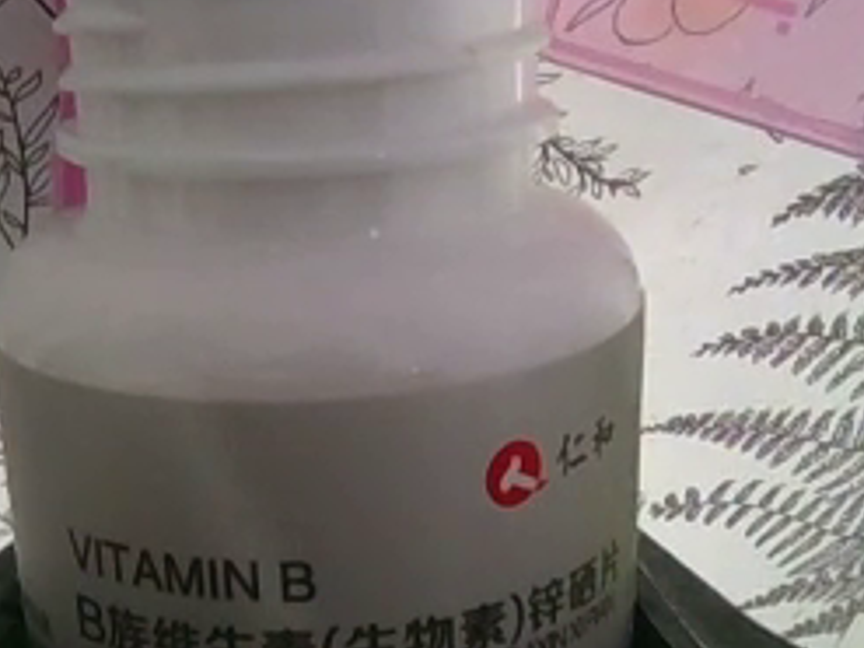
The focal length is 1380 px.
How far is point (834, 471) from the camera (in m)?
0.23
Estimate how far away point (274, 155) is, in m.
0.09
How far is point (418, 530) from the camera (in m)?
0.09
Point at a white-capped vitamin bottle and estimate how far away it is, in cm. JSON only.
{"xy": [320, 369], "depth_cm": 8.6}
